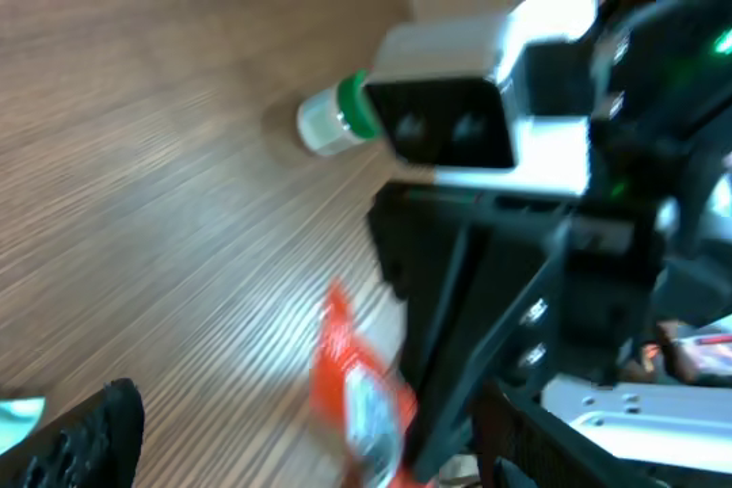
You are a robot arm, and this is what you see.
Q1. Going from the bottom of the image toward the top, which do you get to later: the blurred sachet at (359, 391) or the green-capped bottle at (332, 114)?
A1. the green-capped bottle

Q2. Would the green-capped bottle at (332, 114) need a longer hook than the blurred sachet at (359, 391) to pull it in to the camera?
A2. yes

Q3. If a portrait-mode effect kept the foreground crisp and blurred the background, which of the green-capped bottle at (332, 114) or the blurred sachet at (359, 391) would end up blurrier?
A3. the green-capped bottle

